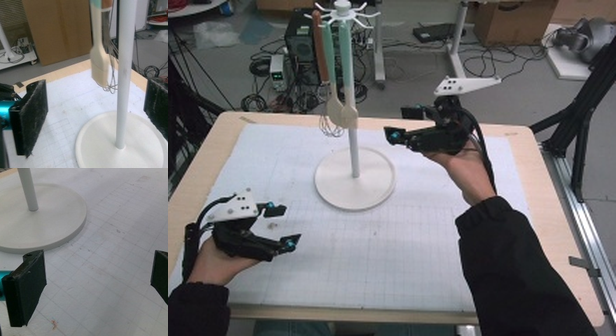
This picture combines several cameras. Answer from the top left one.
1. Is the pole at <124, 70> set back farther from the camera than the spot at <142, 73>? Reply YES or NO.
NO
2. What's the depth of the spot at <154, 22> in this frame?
Looks like 249.1 cm.
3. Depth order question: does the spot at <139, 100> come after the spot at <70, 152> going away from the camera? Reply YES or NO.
YES
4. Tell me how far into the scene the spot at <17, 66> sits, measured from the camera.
It's 205.7 cm away.
